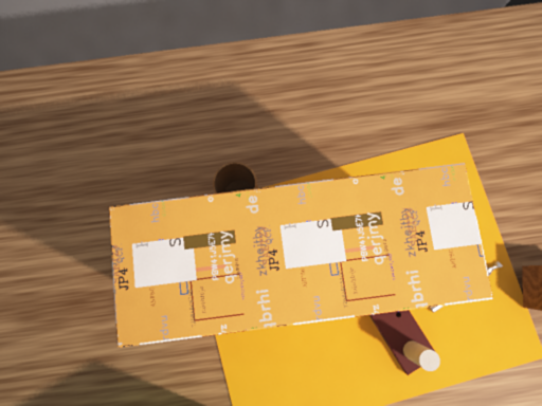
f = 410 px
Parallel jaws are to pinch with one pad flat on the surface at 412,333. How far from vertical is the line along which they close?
0°.
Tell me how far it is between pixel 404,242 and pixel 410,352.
164 millimeters.
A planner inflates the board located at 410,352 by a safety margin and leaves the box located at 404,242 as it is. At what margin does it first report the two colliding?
5 millimeters.
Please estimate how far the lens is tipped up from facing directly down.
9°.
